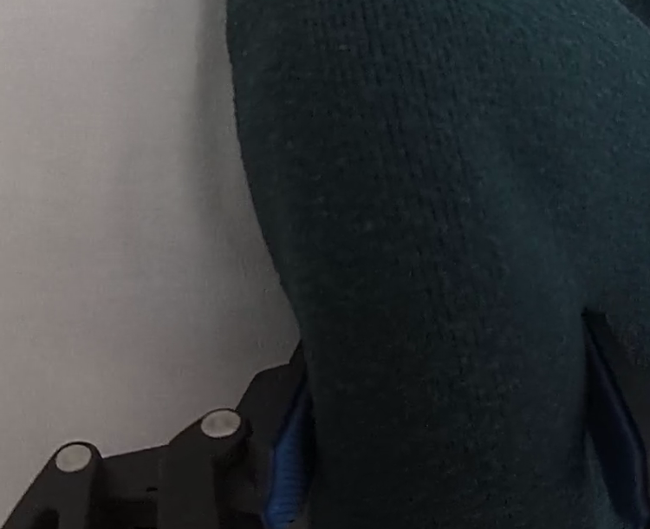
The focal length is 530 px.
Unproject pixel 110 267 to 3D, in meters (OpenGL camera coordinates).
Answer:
(-0.046, -0.002, -0.108)

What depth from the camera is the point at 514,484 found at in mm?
78

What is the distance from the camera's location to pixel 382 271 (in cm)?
8.1

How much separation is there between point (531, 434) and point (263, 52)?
0.081 metres

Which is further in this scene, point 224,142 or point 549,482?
point 224,142

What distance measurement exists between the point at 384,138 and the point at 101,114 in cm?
7.0

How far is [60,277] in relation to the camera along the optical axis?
0.343 ft

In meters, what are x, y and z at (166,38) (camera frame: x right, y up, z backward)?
(-0.041, 0.052, -0.118)

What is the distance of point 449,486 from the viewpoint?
0.257 feet

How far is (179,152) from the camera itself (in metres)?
0.116

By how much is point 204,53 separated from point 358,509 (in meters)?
0.103

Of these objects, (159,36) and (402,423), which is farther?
(159,36)

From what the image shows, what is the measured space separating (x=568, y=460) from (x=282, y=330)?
0.208 ft

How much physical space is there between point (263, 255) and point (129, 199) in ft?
0.106

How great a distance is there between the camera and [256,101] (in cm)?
9.3

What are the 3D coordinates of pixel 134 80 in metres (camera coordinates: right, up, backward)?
(-0.046, 0.040, -0.115)

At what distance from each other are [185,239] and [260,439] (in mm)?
49

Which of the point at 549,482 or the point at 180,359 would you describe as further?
the point at 180,359

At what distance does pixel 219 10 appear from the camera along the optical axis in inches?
4.83

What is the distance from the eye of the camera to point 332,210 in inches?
3.31

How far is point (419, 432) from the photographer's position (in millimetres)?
80
